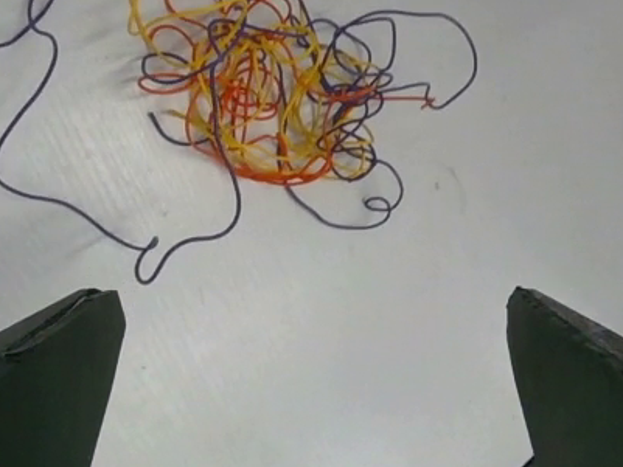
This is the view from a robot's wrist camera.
dist the spot at pixel column 80, row 135 to the spot at pixel column 421, row 41 (centimeters)? Round it. Say it as you would aloud.
twenty-two centimetres
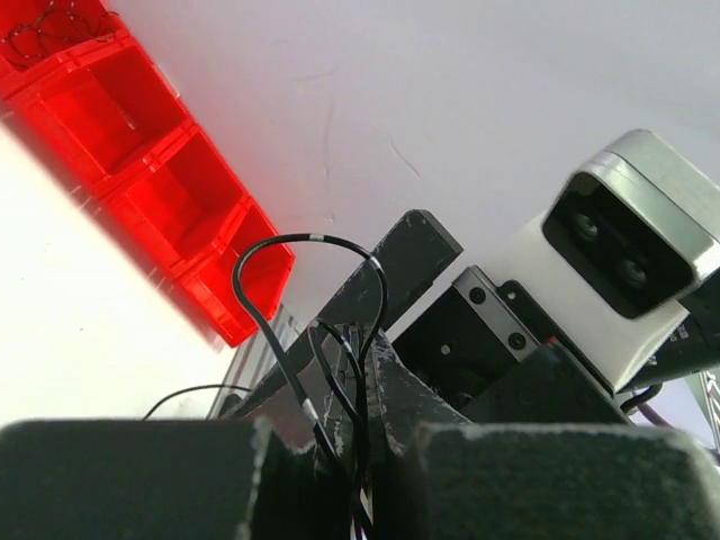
dist the spot at pixel column 18, row 509 to the spot at pixel column 458, row 178 (centimeters)? Round it. Say it as you would aloud.
sixty-five centimetres
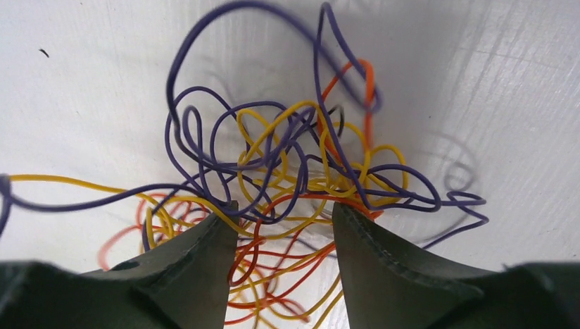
dist the spot at pixel column 103, row 170 to the spot at pixel column 487, row 99 (centimeters)? Round it. Say it as you would aloud.
twenty-one centimetres
